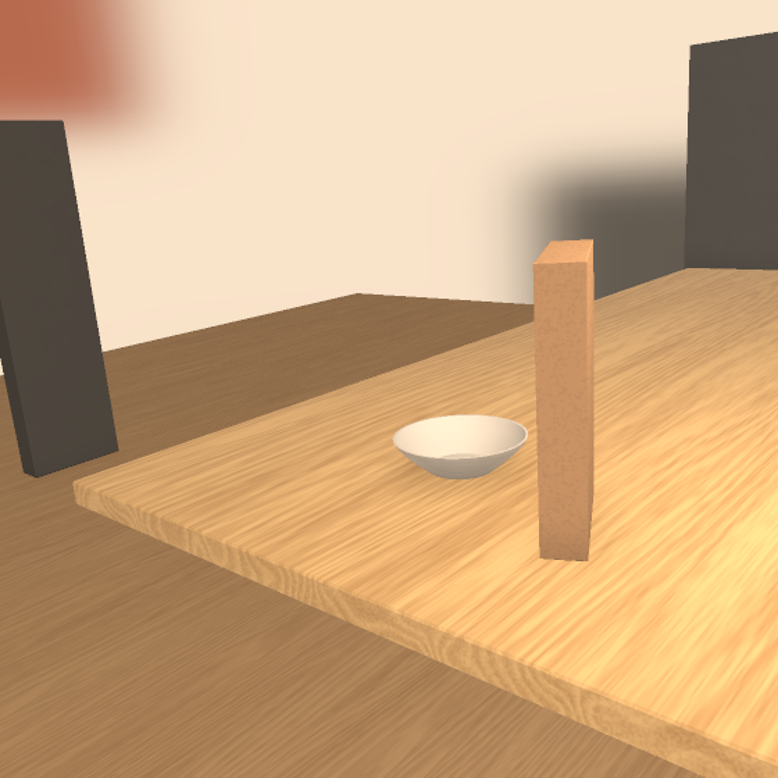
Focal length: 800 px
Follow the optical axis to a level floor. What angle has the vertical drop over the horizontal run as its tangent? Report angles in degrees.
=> 15
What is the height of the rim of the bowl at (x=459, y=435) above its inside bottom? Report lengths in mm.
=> 34
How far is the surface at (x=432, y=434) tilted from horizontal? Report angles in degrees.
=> 46
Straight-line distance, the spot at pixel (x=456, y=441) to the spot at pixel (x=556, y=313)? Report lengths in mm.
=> 335
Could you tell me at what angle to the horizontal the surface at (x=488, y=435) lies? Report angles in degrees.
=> 44
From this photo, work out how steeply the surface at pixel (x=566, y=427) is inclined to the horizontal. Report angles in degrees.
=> 90
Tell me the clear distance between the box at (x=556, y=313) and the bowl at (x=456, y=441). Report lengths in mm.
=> 39
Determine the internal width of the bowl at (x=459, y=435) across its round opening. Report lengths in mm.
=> 138
